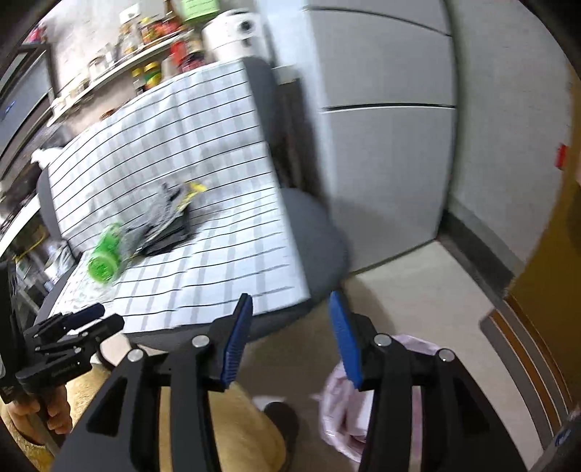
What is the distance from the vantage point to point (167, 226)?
40.5cm

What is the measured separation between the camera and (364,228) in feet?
2.340

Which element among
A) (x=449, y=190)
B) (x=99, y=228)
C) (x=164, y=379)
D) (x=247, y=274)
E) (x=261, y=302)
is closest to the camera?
(x=164, y=379)

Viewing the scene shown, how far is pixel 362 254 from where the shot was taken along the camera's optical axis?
79.4cm

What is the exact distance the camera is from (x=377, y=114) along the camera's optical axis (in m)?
0.473

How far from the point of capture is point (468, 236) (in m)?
0.736

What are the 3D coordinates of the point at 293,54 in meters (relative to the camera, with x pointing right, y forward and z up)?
(0.009, 0.466, 0.543)

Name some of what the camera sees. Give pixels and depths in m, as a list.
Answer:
- bin [364, 396]: 0.368 m

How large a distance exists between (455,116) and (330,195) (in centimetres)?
55.1

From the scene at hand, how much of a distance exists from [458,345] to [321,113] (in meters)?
0.816

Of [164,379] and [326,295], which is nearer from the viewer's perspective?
[164,379]

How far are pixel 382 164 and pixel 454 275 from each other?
1.874ft

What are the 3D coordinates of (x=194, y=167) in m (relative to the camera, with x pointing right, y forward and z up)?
(-0.231, 0.484, 0.188)

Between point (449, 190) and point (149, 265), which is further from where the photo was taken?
point (449, 190)

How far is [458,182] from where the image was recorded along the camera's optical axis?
704 mm

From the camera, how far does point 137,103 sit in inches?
14.93

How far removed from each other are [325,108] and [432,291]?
0.728m

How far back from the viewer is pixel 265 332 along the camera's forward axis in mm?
264
